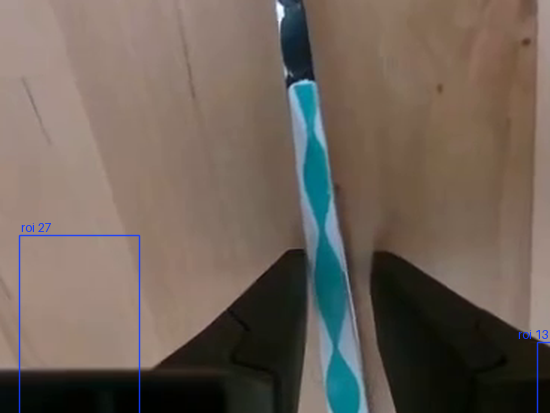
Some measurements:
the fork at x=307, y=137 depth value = 98 millimetres
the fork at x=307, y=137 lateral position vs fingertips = 9 millimetres to the left
